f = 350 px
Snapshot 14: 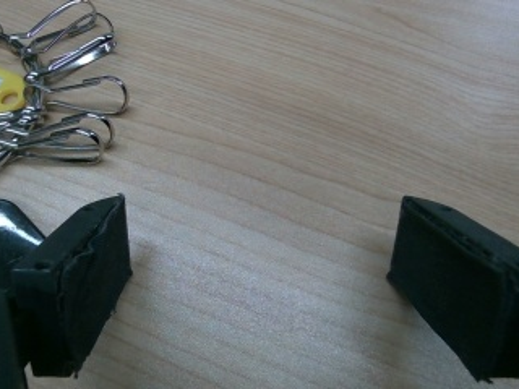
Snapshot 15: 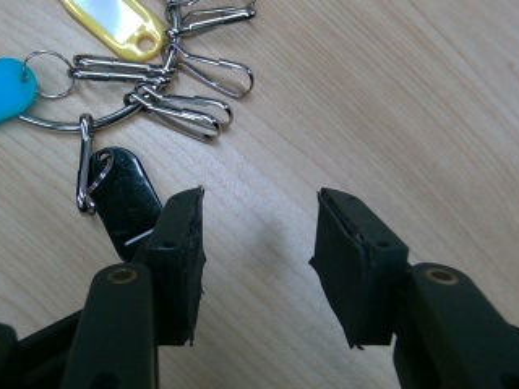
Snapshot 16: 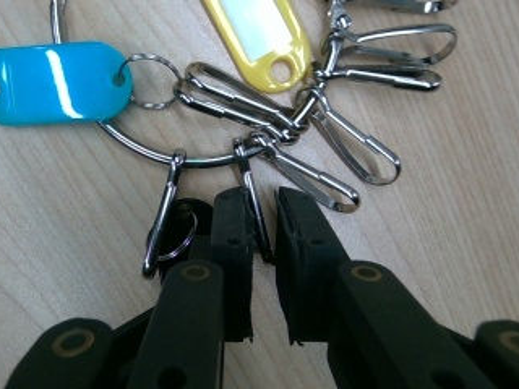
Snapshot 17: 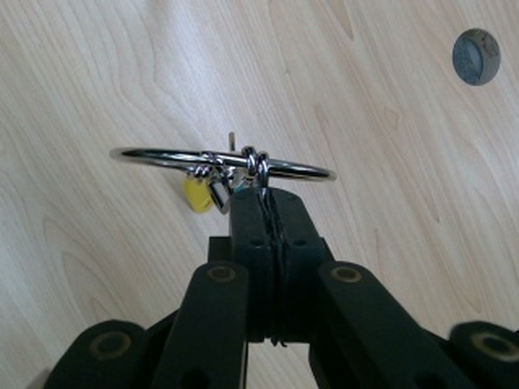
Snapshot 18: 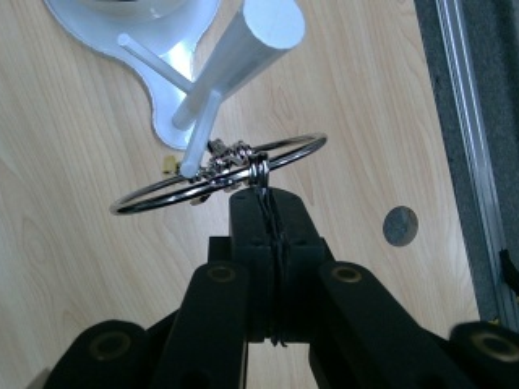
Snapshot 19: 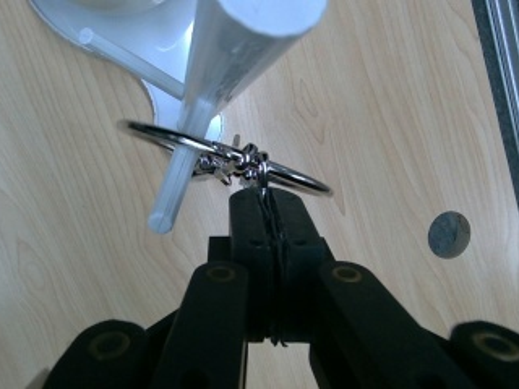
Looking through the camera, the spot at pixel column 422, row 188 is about 36.4 cm away.
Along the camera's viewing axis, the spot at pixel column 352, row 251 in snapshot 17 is 30.4 cm out.
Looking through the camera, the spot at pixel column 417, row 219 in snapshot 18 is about 44.5 cm away.
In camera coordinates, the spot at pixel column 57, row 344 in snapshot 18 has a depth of 32.2 cm.
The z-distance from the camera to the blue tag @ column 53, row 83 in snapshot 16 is 9.3 cm.
